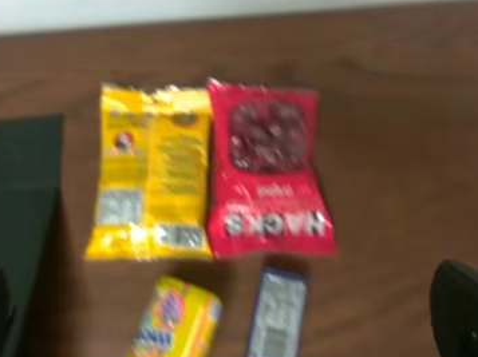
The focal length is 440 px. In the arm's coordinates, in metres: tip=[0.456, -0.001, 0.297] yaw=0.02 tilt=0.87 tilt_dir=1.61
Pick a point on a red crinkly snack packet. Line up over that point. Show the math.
Red crinkly snack packet: pixel (268, 210)
Going straight down, the gripper lands at: (224, 329)
Error right in the image ≈ 0.040 m
Error up in the image ≈ 0.096 m
Image right, in the arm's axes = (cos(yaw), sin(yaw)) = (cos(0.02), sin(0.02)) = (1.000, 0.020)
Image up, in the arm's axes = (-sin(yaw), cos(yaw)) = (-0.020, 1.000)
Move = error right × image right + error up × image up = 0.040 × (1.000, 0.020) + 0.096 × (-0.020, 1.000) = (0.038, 0.097) m
New position = tip + move = (0.456, -0.001) + (0.038, 0.097) = (0.494, 0.096) m
Distance to move = √(0.038² + 0.097²) = 0.104 m
Lined up before the move (within 0.02 m)? 0.104 ≥ 0.02, so no
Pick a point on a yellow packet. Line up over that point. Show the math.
Yellow packet: pixel (155, 125)
Going straight down, the gripper lands at: (224, 329)
Error right in the image ≈ -0.064 m
Error up in the image ≈ 0.179 m
Image right, in the arm's axes = (cos(yaw), sin(yaw)) = (cos(0.02), sin(0.02)) = (1.000, 0.020)
Image up, in the arm's axes = (-sin(yaw), cos(yaw)) = (-0.020, 1.000)
Move = error right × image right + error up × image up = -0.064 × (1.000, 0.020) + 0.179 × (-0.020, 1.000) = (-0.068, 0.178) m
New position = tip + move = (0.456, -0.001) + (-0.068, 0.178) = (0.388, 0.177) m
Distance to move = √((-0.068)² + 0.178²) = 0.191 m
Lined up before the move (within 0.02 m)? 0.191 ≥ 0.02, so no
